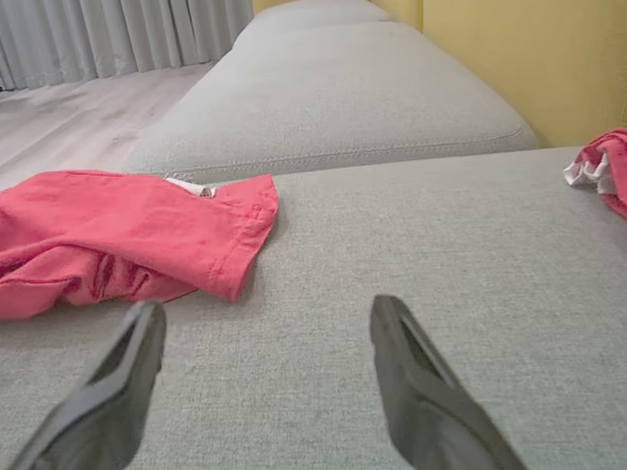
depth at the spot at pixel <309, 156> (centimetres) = 64
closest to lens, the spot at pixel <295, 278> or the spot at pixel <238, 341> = spot at pixel <238, 341>
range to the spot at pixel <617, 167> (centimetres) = 31
